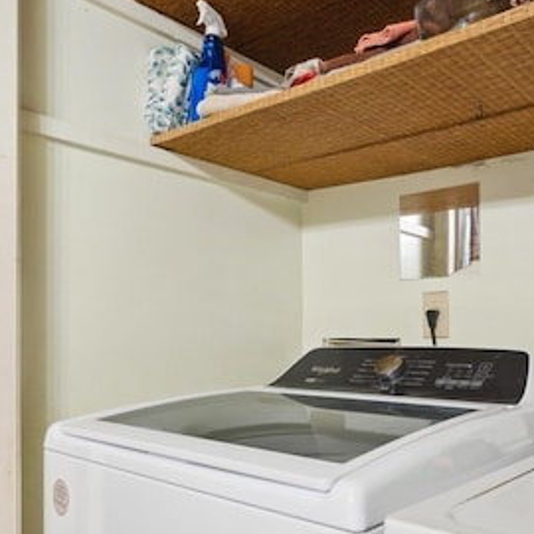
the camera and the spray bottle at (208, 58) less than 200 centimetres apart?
yes

